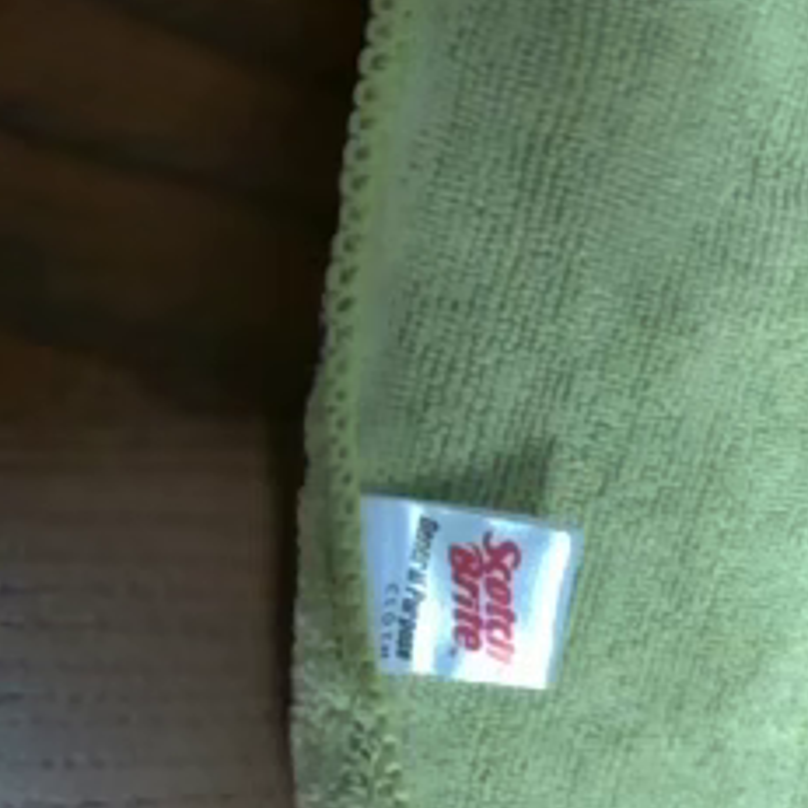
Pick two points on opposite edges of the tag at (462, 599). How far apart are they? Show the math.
True size ~ 2.1 cm
Edges: (454, 676), (472, 513)
Size in pixels = sqrt((472 - 454)**2 + (676 - 513)**2) = 164 px
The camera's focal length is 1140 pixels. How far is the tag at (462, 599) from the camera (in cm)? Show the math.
Distance from the camera = focal length * true size / size in pixels = 1140 * 2.1 / 164 = 14.6 cm
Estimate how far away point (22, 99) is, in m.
0.110
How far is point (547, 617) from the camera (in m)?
0.149
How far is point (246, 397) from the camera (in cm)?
12.9
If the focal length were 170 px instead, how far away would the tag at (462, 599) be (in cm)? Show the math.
Distance from the camera = focal length * true size / size in pixels = 170 * 2.1 / 164 = 2.2 cm
